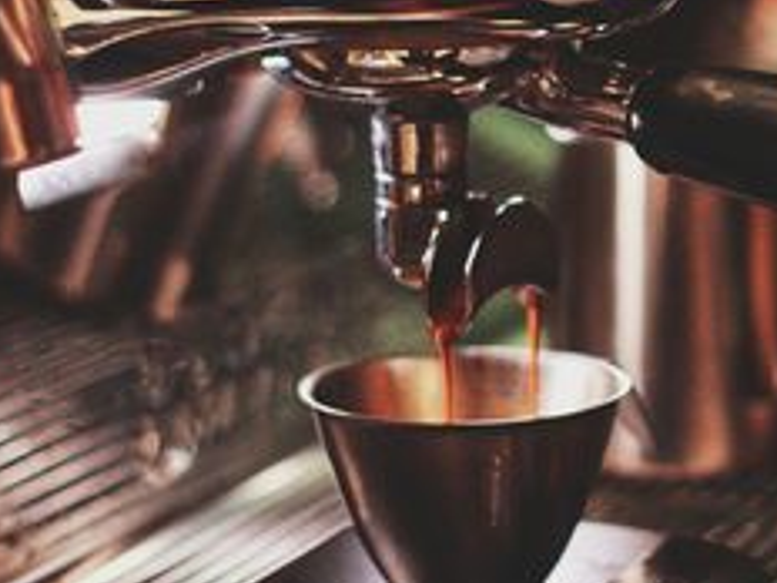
Question: What depth does the camera see the metal espresso cup at (467, 464) at?
Answer: approximately 631 mm

